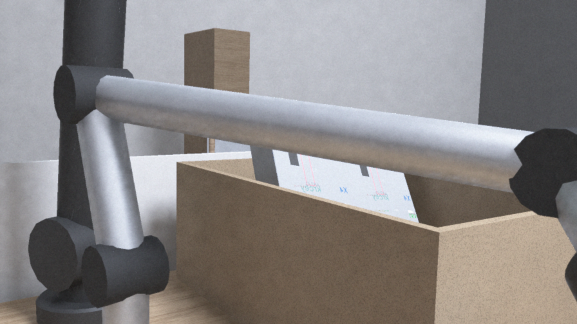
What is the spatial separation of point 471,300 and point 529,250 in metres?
0.102

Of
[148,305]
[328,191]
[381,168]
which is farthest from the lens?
[328,191]

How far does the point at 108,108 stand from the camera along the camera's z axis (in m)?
0.483

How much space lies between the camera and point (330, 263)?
0.604 m

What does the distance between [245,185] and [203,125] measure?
0.323 m

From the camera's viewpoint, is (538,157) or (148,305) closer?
(538,157)

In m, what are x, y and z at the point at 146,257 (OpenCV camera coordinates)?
(-0.130, 0.087, 0.479)

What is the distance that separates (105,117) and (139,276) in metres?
0.152

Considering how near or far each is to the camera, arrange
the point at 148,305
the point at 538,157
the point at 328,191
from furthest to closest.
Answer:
the point at 328,191, the point at 148,305, the point at 538,157

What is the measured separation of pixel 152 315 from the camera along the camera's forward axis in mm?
811

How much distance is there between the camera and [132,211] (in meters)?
0.489

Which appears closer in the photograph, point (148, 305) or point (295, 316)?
point (148, 305)

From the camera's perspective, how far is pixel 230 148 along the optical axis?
7.883 ft

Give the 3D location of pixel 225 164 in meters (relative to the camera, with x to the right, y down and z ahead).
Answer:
(-0.121, 0.006, 1.005)

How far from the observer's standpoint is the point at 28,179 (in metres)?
0.896

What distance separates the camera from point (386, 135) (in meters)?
0.373

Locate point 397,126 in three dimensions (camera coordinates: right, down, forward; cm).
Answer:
(7.7, -2.5, 37.3)

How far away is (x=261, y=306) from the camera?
73.4 cm

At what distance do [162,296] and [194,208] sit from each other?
6.22 inches

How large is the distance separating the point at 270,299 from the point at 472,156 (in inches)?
17.32

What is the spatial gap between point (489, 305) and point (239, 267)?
374 millimetres

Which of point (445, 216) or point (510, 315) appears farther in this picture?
point (445, 216)

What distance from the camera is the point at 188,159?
42.28 inches
